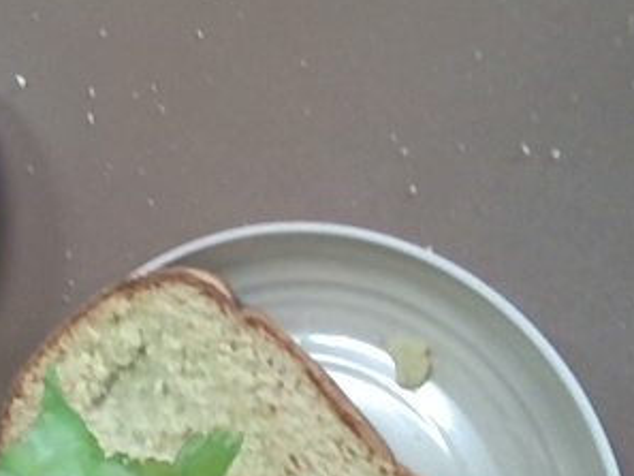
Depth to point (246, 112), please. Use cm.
31.8
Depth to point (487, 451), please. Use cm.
25.0
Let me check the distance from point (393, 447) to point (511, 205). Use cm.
8.6
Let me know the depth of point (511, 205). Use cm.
27.9
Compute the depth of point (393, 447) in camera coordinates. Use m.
0.259
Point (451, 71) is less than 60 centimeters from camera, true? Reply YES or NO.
YES
